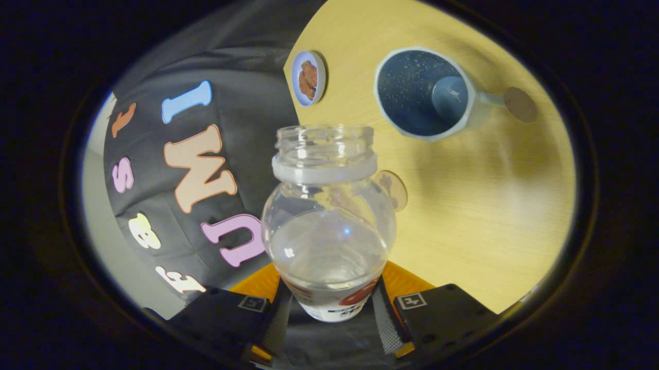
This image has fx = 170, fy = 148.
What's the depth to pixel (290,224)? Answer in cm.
6.9 centimetres
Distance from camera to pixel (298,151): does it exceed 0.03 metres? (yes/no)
Yes
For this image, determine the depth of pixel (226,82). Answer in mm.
410 millimetres
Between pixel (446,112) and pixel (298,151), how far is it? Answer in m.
0.191 metres
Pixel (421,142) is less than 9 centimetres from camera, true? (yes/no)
No
